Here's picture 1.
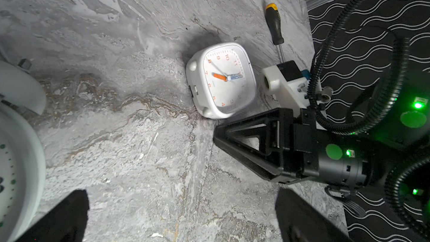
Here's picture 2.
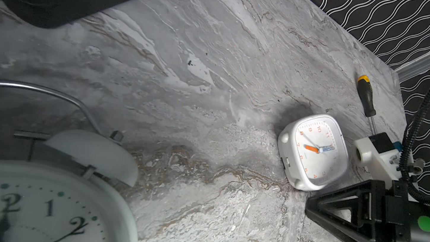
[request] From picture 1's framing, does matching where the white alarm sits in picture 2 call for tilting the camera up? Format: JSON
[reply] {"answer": "yes"}
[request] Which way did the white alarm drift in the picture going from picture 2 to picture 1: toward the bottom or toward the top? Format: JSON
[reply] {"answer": "toward the top"}
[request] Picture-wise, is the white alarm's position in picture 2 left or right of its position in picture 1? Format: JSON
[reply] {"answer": "right"}
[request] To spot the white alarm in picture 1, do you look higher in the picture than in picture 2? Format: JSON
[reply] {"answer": "yes"}
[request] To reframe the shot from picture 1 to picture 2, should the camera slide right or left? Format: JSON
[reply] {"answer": "left"}
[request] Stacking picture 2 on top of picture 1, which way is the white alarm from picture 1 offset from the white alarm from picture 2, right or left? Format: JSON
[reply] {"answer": "left"}
